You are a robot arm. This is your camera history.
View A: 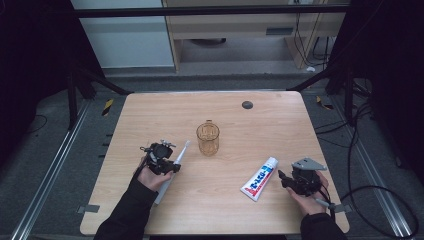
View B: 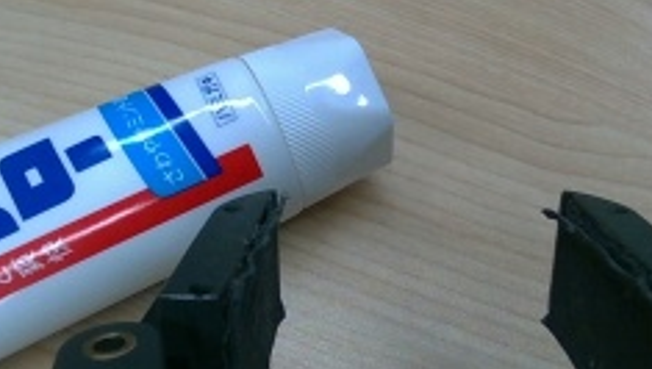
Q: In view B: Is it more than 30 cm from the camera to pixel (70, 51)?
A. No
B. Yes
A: A
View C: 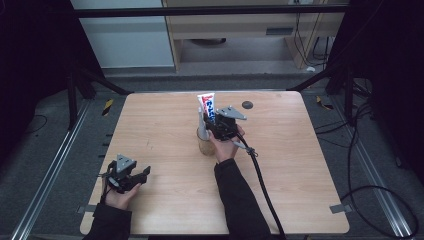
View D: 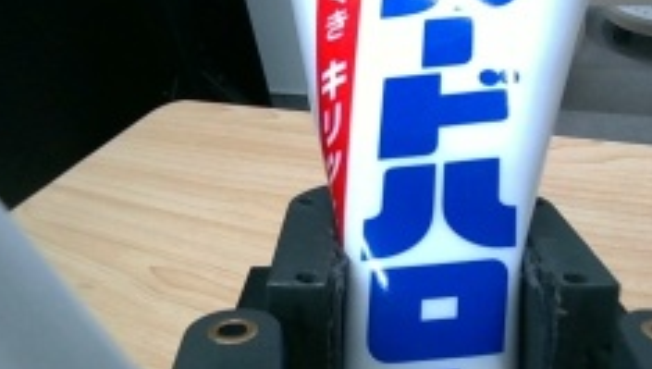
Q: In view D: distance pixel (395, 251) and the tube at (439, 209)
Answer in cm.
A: 0.8 cm
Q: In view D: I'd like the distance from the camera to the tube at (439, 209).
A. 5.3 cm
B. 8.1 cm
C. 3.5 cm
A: B
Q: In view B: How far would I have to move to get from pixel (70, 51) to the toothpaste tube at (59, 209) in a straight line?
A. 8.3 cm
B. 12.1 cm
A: A
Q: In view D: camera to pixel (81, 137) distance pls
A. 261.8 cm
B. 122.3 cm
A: B
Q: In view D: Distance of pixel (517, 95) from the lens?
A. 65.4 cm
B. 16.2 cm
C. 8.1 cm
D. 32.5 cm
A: C
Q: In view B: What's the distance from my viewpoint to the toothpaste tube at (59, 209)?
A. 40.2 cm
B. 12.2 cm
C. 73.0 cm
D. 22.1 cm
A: B
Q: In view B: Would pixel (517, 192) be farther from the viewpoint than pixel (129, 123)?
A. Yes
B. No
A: A
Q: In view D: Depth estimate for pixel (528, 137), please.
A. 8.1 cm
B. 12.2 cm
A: A
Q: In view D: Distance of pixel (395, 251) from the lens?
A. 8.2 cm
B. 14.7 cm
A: A
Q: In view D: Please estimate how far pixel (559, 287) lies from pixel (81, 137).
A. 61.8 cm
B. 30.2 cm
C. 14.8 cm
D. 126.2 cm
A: D
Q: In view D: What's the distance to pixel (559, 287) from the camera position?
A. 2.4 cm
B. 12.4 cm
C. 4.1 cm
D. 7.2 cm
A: D
